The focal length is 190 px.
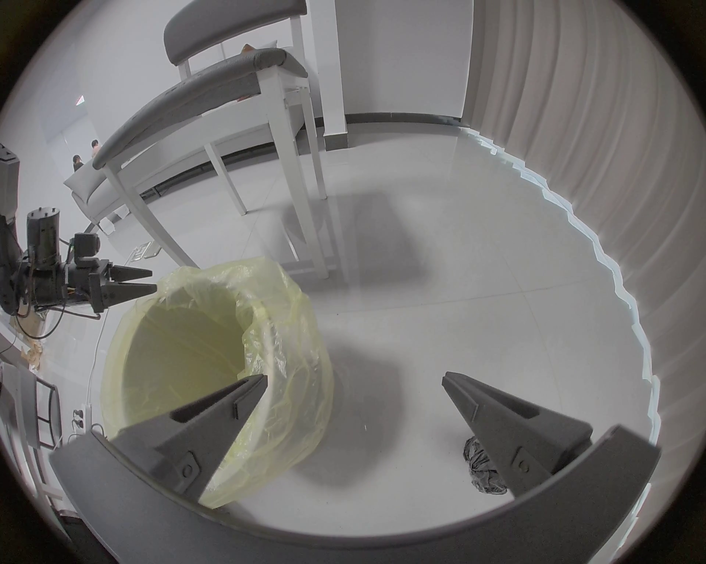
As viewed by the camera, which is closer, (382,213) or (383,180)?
(382,213)

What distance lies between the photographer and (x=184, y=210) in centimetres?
80.1

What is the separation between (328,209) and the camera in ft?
2.10

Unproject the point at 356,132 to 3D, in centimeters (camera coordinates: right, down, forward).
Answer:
(2.4, -113.6, 121.7)

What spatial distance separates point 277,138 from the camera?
21.0cm

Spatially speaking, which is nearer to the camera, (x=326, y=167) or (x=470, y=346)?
(x=470, y=346)

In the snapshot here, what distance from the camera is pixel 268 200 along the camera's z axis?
721 mm

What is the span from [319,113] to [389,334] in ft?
5.93

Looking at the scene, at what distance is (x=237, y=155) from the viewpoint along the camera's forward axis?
3.788ft

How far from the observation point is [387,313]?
41.2cm

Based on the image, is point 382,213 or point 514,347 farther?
point 382,213

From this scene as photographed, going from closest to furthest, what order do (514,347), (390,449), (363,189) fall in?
(390,449)
(514,347)
(363,189)

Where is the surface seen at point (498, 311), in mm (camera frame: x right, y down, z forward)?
(348, 70, 388)

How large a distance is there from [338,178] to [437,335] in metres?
0.73

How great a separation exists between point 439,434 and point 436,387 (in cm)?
8.8

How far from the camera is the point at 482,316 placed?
38.7 cm

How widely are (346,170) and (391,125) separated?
102.6 cm

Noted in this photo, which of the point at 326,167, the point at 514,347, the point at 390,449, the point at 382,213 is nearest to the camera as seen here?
the point at 390,449

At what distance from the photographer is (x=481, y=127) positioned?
108.5cm

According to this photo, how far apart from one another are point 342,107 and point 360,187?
1.942 ft

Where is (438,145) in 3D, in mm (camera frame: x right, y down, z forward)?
(548, -886, 1014)

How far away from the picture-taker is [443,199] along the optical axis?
2.119 ft

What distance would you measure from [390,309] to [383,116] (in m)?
1.80
